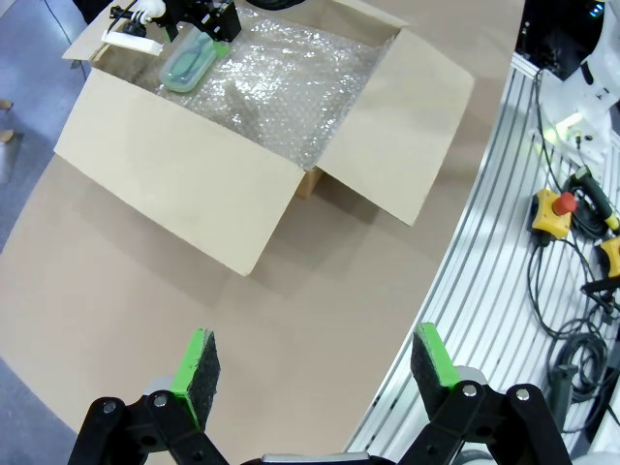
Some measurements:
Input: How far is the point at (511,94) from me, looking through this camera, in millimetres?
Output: Approximately 697 millimetres.
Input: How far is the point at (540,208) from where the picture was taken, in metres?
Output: Around 0.585 metres.
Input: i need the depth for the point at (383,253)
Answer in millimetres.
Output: The camera is 447 millimetres from the point at (383,253).
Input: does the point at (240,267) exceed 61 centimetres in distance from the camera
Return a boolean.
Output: false
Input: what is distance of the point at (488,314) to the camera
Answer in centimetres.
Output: The depth is 58.1 centimetres.
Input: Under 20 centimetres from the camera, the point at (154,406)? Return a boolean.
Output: true
